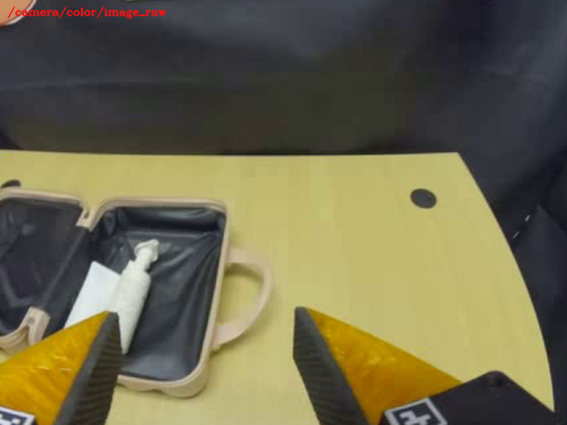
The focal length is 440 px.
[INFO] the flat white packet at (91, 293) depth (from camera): 21.6 in
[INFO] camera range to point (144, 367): 18.5 in
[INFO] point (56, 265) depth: 21.5 in
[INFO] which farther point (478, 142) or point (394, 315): Point (478, 142)
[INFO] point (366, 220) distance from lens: 28.9 in
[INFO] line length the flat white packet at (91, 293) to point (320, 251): 14.3 in
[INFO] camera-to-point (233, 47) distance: 26.9 in
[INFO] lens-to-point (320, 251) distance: 26.8 in
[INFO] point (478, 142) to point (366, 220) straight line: 13.9 in
